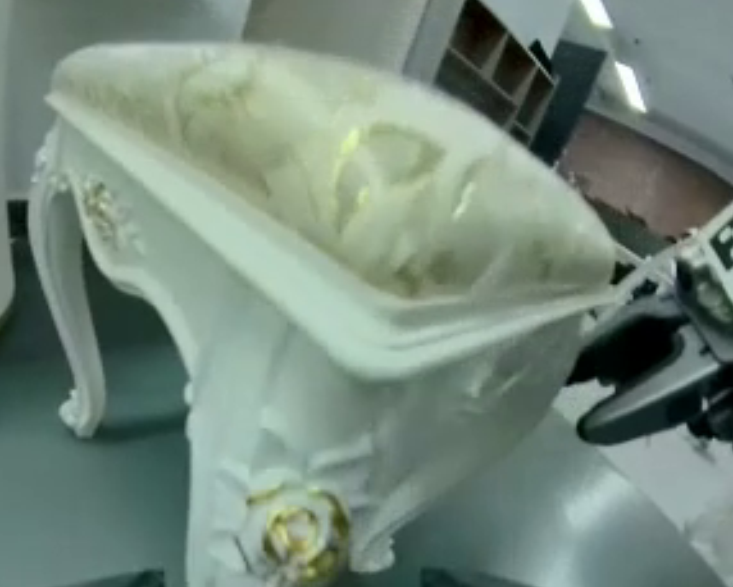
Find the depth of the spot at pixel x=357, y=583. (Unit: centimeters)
Maybe 37.0cm.
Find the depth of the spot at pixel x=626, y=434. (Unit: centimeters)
Maybe 19.7cm.
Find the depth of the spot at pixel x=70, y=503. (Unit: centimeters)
Maybe 31.3cm.
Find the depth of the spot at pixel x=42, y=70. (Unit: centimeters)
Maybe 63.0cm.
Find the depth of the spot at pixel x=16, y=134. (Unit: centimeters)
Maybe 64.9cm.
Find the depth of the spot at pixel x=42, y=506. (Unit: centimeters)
Maybe 29.5cm.
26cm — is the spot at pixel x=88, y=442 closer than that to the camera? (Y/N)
N
